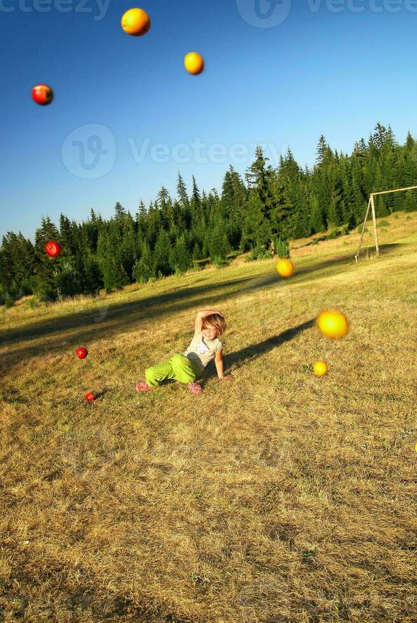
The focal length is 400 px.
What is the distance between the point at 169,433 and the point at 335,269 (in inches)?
636

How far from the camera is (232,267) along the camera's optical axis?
35094mm

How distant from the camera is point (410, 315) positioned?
27.2 ft

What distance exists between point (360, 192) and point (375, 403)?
61496 millimetres

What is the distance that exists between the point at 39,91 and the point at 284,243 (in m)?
35.7

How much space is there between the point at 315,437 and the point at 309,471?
58 centimetres

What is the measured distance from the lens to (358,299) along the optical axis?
35.5 feet

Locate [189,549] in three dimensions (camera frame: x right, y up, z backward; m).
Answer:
(-0.13, -1.60, -2.71)

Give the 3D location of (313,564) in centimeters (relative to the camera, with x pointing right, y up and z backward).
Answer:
(64, -156, -248)

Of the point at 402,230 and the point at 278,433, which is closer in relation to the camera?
the point at 278,433

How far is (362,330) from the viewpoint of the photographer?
300 inches

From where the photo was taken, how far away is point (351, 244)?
34.0 metres

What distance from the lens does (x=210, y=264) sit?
4416cm

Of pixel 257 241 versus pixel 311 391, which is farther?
pixel 257 241

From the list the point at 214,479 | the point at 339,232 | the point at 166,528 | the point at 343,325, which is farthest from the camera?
the point at 339,232

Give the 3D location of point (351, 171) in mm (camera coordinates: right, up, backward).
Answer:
(22823, 22417, -64625)

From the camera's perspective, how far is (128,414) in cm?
514

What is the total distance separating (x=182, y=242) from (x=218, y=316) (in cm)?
3355

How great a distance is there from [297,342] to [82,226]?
73.6 m

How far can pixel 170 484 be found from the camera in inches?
137

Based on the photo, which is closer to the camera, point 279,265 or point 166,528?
point 166,528

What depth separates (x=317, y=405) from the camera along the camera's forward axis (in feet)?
15.5

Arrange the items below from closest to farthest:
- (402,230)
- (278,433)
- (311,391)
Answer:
(278,433) < (311,391) < (402,230)
